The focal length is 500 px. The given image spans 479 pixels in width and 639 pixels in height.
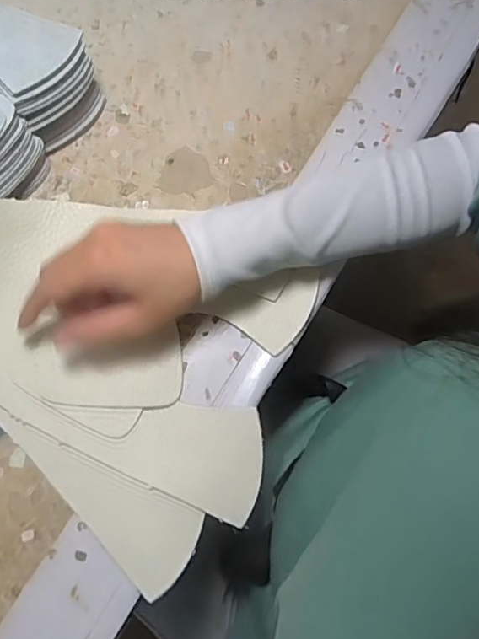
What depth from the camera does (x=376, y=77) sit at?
0.407 metres

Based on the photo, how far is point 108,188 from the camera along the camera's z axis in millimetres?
374

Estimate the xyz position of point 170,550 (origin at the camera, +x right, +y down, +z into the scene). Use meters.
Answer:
(-0.045, 0.136, 0.336)

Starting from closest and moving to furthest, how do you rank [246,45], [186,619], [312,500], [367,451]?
1. [367,451]
2. [312,500]
3. [246,45]
4. [186,619]

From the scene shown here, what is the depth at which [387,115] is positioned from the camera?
0.402 m

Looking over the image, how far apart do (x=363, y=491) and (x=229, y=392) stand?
12.4 cm

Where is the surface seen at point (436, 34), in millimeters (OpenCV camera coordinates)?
(174, -254, 420)

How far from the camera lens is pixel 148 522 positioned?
0.337 metres

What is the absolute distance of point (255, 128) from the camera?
390 millimetres

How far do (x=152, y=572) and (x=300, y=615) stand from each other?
125mm

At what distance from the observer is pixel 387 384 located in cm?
28.4

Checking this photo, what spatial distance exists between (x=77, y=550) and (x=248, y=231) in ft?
0.737

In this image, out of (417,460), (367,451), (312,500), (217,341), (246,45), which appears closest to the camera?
(417,460)

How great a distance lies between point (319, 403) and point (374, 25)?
330mm

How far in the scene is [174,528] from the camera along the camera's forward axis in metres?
0.338

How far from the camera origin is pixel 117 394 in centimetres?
34.3

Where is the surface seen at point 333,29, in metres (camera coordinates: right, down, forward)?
(0.084, -0.258, 0.411)

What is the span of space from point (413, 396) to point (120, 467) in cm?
18.8

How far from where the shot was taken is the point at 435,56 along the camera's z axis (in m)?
0.416

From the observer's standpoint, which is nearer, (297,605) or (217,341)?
(297,605)

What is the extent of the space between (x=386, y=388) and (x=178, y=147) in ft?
0.774

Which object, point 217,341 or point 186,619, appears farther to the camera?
point 186,619
